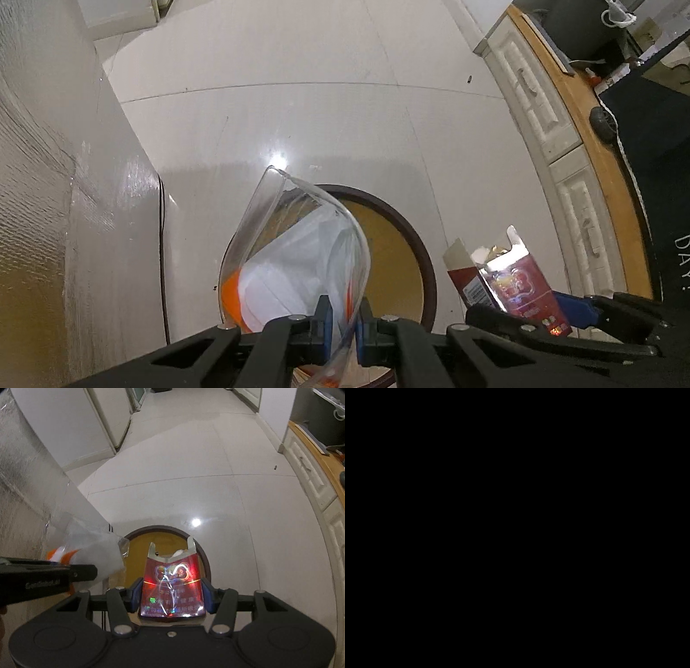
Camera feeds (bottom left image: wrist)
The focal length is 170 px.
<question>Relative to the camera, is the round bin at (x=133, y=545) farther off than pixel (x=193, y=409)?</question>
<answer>no</answer>
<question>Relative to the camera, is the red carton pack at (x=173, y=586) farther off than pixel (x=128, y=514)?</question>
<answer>no</answer>
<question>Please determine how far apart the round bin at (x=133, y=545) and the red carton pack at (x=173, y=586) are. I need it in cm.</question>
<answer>Approximately 32.3 cm.</answer>
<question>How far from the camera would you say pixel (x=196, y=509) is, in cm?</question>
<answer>It's 71.9 cm away.</answer>
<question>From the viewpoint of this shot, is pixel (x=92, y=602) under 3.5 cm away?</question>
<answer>no</answer>
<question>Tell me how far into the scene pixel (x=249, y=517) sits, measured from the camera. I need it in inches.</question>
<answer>About 26.3 in from the camera.</answer>
